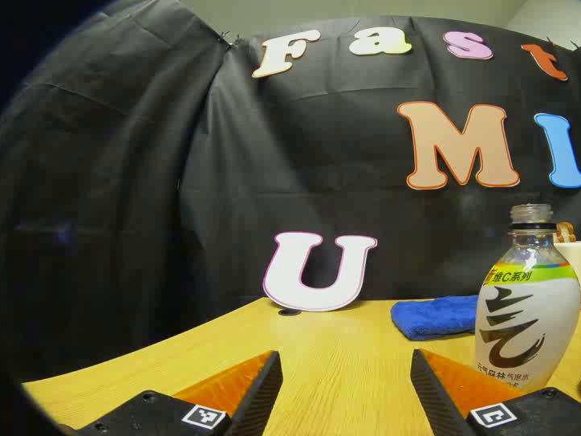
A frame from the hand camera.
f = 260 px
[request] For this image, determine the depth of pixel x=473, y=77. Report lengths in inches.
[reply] 25.6 inches
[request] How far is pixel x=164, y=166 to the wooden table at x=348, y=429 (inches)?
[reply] 34.7 inches
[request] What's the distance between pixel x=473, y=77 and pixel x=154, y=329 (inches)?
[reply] 59.2 inches
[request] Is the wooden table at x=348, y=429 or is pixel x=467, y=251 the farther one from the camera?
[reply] Pixel x=467, y=251
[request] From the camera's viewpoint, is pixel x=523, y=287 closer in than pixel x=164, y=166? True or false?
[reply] True
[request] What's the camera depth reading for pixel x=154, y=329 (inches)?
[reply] 26.8 inches
